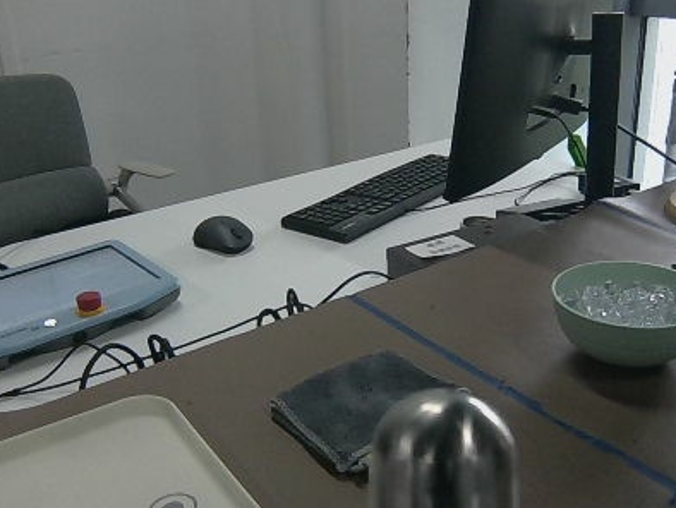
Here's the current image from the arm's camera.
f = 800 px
Distance of the spot at (649, 438) relative to the spot at (599, 462), in mm? Approx. 52 millimetres
Range to the spot at (573, 330), in mm? Approx. 665 millimetres
I need the actual distance from the spot at (573, 330) to the spot at (582, 424), not the on-screen one. In mm, please. Approx. 93 millimetres
Give me the range from the camera to the spot at (179, 440). In mm, please. Approx. 611 millimetres
what depth is the spot at (599, 462) at
In mm, please. Approx. 556 millimetres
What is the distance between the spot at (179, 440) and the spot at (98, 241), measured point to point, in mm? Approx. 775 millimetres
Estimate the distance from the camera to the spot at (582, 424). In mm, please. Approx. 600 millimetres
Okay, the spot at (649, 438) versus the spot at (371, 266): which one's closer to the camera? The spot at (649, 438)
